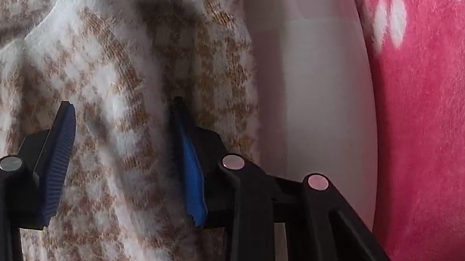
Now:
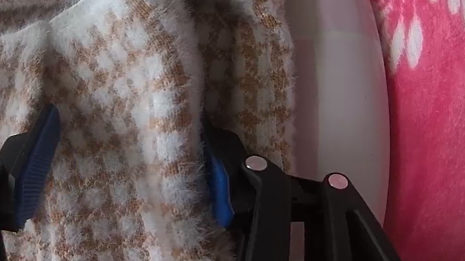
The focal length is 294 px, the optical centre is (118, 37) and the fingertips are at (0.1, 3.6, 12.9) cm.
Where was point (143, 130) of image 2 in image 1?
[109, 131]
